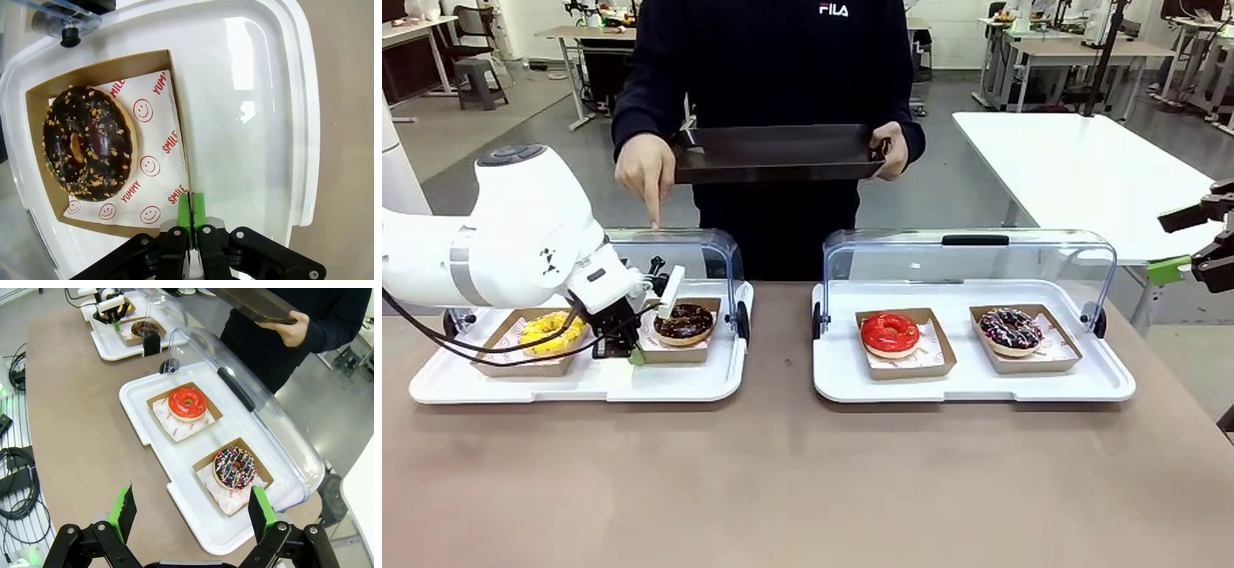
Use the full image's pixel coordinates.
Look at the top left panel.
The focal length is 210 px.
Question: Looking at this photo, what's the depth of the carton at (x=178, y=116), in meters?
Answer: 0.143 meters.

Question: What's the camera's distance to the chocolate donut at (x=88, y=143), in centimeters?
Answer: 13.4 centimeters.

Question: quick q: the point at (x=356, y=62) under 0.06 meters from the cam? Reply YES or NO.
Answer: NO.

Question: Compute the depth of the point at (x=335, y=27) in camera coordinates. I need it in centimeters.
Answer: 11.8 centimeters.

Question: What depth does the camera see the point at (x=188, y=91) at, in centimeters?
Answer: 14.8 centimeters.

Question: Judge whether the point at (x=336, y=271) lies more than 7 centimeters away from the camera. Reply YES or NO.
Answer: YES.

